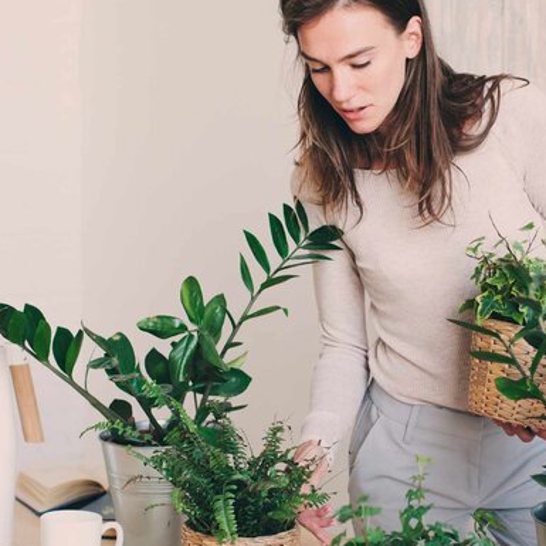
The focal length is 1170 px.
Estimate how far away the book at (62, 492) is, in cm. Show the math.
Opposite edges: (15, 495), (107, 481)
Physical size ≈ 15.8 cm
Apparent size = √((107 − 15)² + (495 − 481)²) = 93 px
Distance = focal length × physical size / apparent size = 1170 × 15.8 / 93 = 198.8 cm
